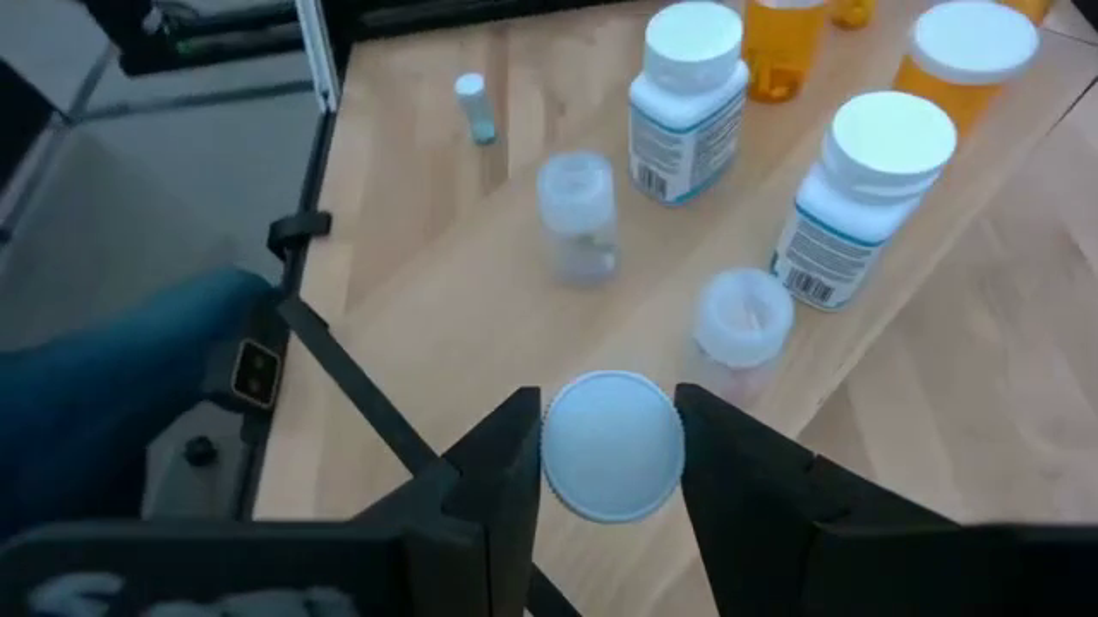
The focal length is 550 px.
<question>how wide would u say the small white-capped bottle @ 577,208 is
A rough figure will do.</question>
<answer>3 cm</answer>
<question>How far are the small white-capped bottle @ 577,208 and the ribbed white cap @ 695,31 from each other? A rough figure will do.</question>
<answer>9 cm</answer>
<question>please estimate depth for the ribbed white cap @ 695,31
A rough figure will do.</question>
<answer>22 cm</answer>
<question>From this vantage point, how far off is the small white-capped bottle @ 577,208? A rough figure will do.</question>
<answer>22 cm</answer>
